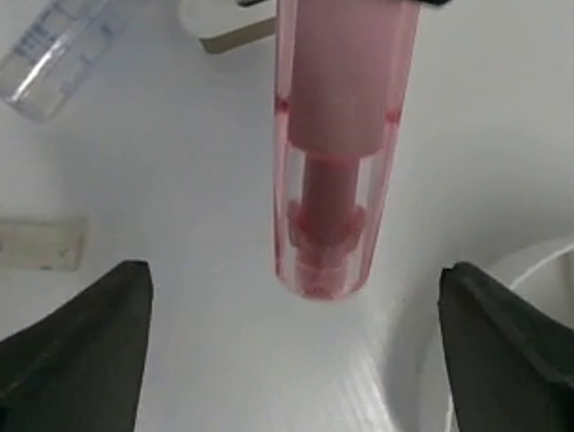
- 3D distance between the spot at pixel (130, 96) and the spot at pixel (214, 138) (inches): 1.8
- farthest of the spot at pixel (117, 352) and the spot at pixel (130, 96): spot at pixel (130, 96)
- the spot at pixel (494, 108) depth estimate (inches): 13.9
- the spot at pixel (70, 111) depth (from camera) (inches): 14.1
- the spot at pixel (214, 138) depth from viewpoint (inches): 13.9
